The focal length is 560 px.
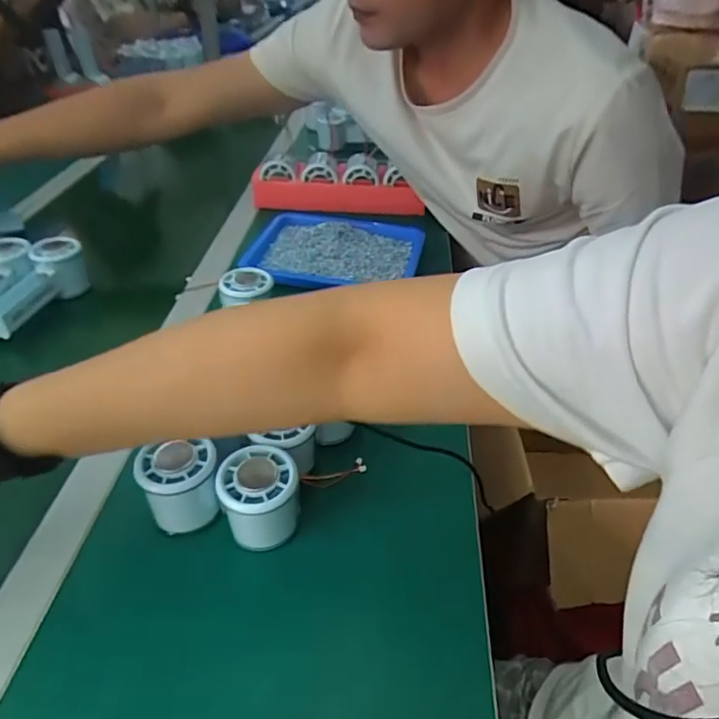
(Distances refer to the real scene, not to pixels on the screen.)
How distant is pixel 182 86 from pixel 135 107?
0.306 ft

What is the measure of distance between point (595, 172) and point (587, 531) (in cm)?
36.3

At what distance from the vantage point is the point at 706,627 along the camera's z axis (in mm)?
217

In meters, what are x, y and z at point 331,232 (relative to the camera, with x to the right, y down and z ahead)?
(-0.039, -0.176, 0.768)

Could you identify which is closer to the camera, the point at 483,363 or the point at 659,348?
the point at 659,348

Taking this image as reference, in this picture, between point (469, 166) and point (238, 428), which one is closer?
point (238, 428)

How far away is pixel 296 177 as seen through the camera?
0.88 meters

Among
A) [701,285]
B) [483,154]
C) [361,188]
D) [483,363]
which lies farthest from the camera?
[361,188]

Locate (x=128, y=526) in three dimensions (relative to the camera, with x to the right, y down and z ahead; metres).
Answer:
(-0.169, 0.122, 0.407)

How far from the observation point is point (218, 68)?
0.76 m

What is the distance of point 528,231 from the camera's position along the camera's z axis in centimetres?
73.0

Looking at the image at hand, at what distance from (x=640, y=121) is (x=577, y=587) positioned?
0.45m

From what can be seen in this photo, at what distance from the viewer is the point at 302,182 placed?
879 millimetres

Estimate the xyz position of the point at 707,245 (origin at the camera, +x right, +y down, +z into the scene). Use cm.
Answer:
(13.3, -4.3, 21.2)

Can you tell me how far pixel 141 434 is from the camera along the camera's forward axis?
32.4cm

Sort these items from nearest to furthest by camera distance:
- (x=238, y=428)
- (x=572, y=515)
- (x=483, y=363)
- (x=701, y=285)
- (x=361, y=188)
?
(x=701, y=285)
(x=483, y=363)
(x=238, y=428)
(x=572, y=515)
(x=361, y=188)

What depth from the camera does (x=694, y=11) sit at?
136.9cm

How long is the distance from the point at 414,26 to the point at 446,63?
0.14 metres

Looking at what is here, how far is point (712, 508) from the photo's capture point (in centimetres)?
24.4

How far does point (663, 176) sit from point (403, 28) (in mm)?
307

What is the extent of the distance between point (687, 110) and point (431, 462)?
1095mm

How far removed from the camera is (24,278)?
25.93 inches

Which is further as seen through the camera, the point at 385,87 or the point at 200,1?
the point at 200,1
